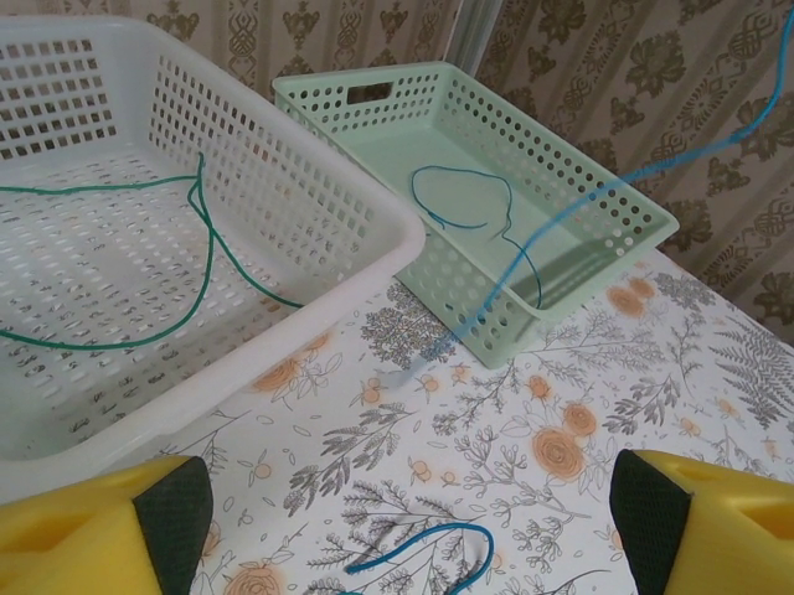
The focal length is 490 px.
Operator: If only the left half of the picture were kept, would the part of the flower-printed table cover located at 558,409 be cropped out?
Robot: yes
Operator: Turning the picture 90 degrees anticlockwise into portrait, which half would hold the flower-printed table cover located at 558,409, the bottom or top?
Robot: top
